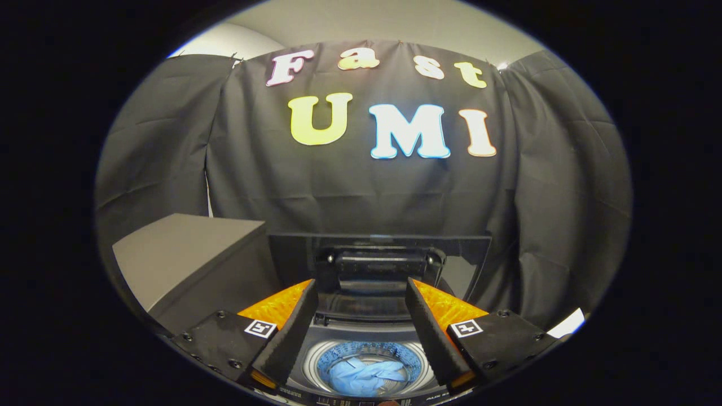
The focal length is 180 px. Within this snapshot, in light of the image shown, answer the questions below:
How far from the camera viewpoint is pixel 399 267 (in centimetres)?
24.2

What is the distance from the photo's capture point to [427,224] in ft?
2.69

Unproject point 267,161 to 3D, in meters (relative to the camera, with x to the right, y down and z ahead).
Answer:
(-0.482, -0.277, 0.784)

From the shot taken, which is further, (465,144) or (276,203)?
(276,203)

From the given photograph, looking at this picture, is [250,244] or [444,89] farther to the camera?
[444,89]

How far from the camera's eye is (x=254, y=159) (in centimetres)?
77.2

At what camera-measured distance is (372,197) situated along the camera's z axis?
32.04 inches

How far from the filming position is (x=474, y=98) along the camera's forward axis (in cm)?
67.8

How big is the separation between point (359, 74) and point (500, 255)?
1.39 m

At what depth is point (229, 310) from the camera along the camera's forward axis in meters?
0.17

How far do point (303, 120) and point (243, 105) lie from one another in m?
0.38

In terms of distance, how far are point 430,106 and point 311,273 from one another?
907 millimetres

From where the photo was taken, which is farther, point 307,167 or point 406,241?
point 307,167

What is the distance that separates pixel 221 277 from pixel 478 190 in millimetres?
984

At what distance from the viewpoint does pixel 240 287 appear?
8.32 inches

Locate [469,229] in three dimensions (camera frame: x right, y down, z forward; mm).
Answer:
(524, 109, 823)

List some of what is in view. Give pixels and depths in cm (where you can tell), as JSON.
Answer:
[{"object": "lid", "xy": [375, 265], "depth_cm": 24.3}, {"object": "washing machine", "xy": [316, 361]}, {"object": "grey box", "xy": [186, 254]}, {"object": "round drum", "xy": [414, 363]}]

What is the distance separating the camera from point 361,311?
11.89 inches
